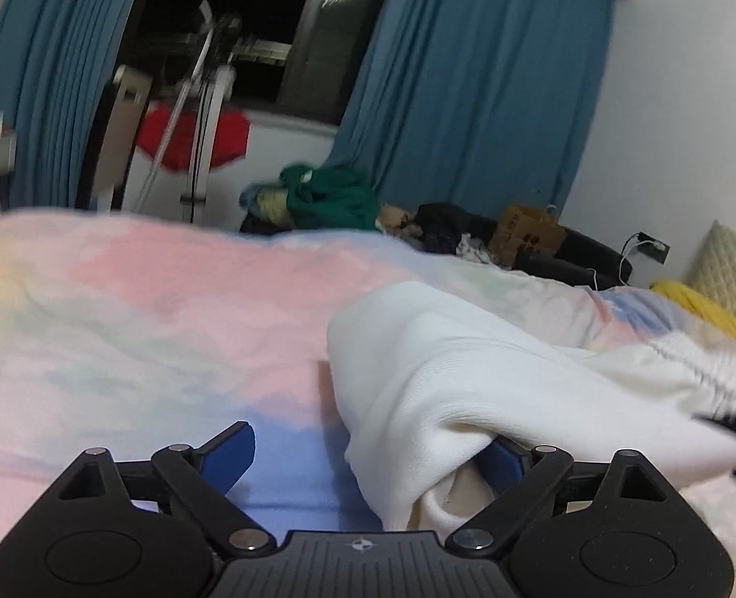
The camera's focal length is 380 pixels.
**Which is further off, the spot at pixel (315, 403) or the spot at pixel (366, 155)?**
spot at pixel (366, 155)

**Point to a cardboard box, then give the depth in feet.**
(528, 230), 6 feet

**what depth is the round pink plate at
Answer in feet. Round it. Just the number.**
Can't see any round pink plate.

